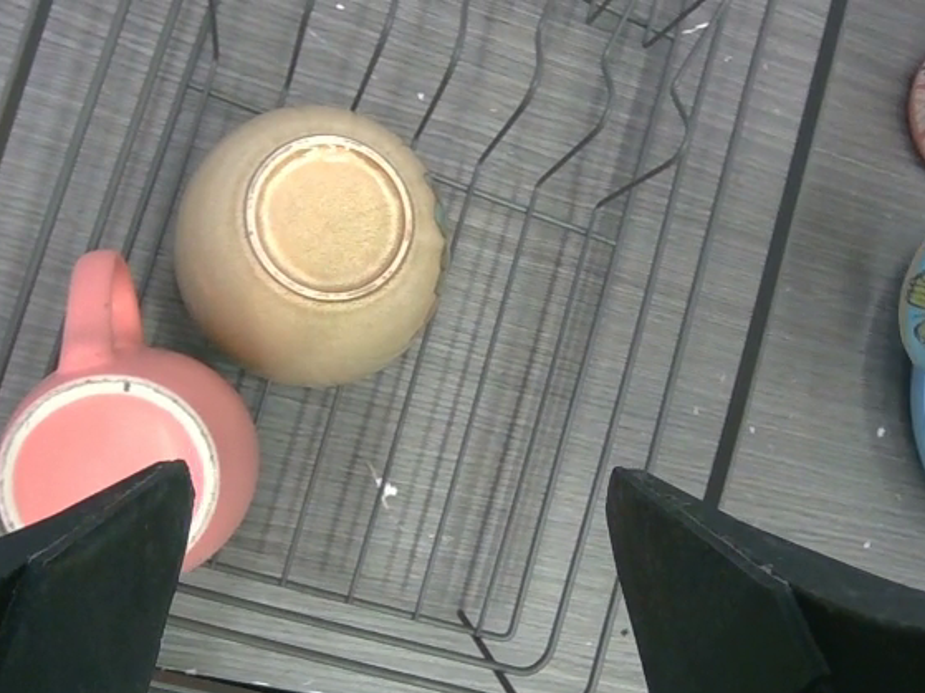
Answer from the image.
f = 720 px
Does the width of the bowl at pixel (308, 232) fall short of 5.2 inches?
Yes.

Direction check: does moving the bowl at pixel (308, 232) to the pink cup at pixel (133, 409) mean going left or right in the image?
Left.

Should the bowl at pixel (308, 232) go down or up in the frame in order to reach the pink cup?
Down.

